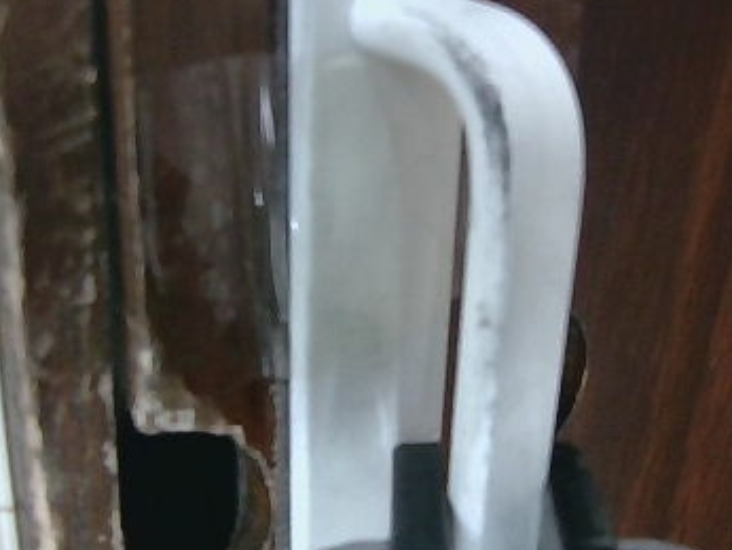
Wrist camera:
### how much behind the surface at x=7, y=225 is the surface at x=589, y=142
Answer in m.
0.054 m.

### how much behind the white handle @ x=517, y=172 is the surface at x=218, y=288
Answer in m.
0.024 m.

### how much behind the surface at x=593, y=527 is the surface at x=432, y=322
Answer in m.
0.026 m.

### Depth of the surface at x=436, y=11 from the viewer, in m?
0.120 m.

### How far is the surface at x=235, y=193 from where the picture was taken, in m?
0.134 m.

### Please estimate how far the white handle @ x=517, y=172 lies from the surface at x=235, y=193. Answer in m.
0.040 m.

